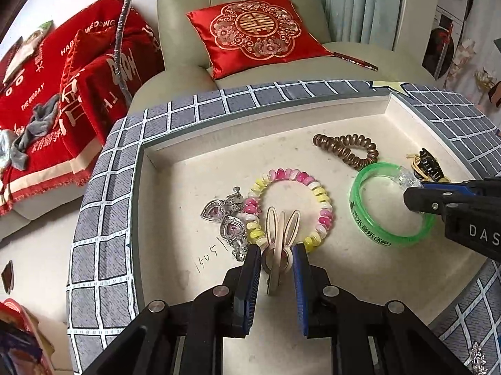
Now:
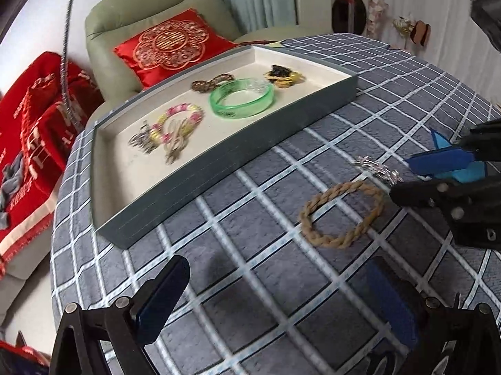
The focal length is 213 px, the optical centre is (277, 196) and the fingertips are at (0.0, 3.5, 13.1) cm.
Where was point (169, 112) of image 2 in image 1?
[274, 176]
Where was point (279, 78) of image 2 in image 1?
[429, 180]
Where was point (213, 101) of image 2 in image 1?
[358, 202]
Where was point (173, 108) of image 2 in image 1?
[283, 170]
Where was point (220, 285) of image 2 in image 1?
out of view
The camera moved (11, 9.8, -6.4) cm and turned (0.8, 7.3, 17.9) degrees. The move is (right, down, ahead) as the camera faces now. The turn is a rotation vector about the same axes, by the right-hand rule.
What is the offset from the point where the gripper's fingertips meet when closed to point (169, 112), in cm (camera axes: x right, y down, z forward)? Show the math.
In image 1: (274, 176)
Lens distortion: too large to triangulate
Estimated depth ≈ 23.1 cm
Right of the camera ≈ -13.8 cm
Down from the camera ≈ -10.6 cm
Offset = (right, down, depth) - fingertips = (-13.8, -10.6, 23.1) - (0.0, 3.5, 13.1) = (-13.8, -14.1, 10.0) cm
Between the fingers? no
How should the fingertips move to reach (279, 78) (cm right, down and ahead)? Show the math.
In image 1: (429, 180)
Lens distortion: too large to triangulate
Estimated depth ≈ 24.5 cm
Right of the camera ≈ 0.3 cm
Down from the camera ≈ -15.1 cm
Offset = (right, down, depth) - fingertips = (0.3, -15.1, 24.5) - (0.0, 3.5, 13.1) = (0.3, -18.6, 11.4) cm
Between the fingers? no
